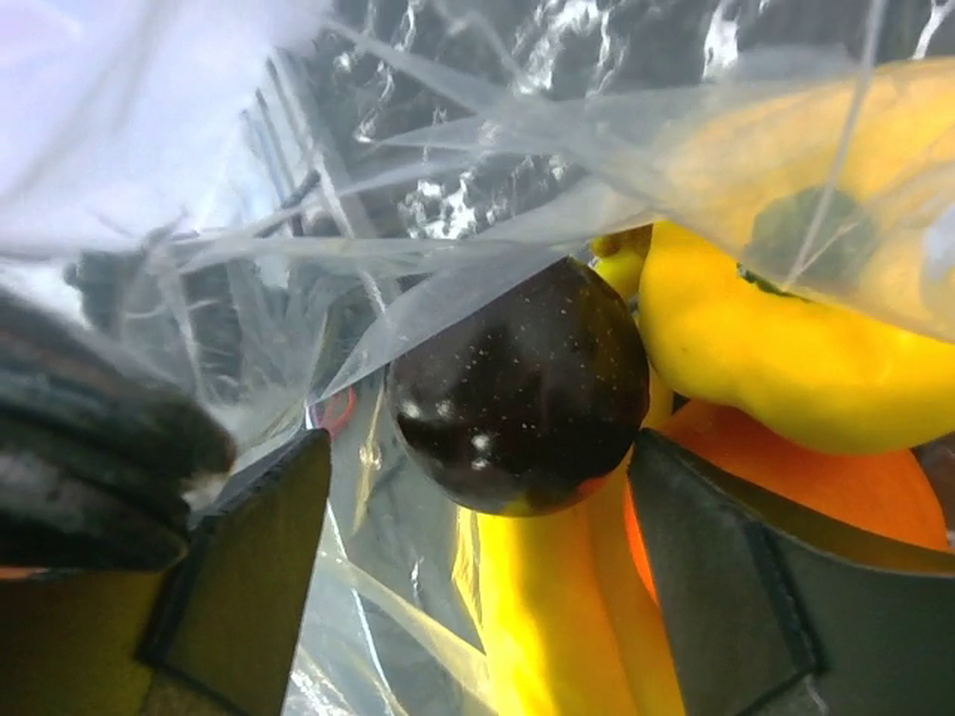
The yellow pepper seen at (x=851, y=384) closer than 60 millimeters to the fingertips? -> No
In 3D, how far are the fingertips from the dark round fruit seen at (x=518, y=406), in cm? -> 3.5
